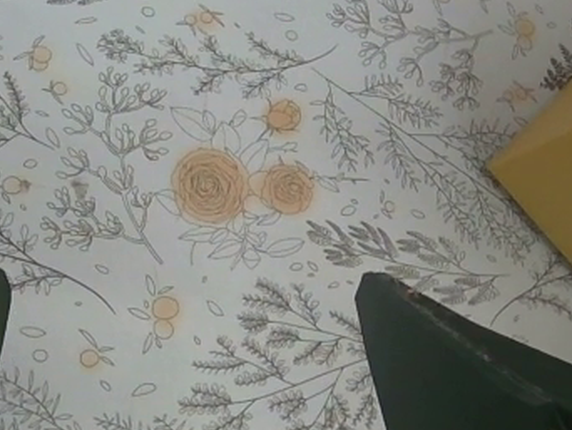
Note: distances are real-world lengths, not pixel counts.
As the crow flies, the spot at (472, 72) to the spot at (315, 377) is 19.7 cm.
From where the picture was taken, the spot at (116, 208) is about 31.3 cm away.
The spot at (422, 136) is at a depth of 37.5 cm.
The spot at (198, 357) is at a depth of 31.1 cm.
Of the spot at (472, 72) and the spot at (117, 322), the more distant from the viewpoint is the spot at (472, 72).
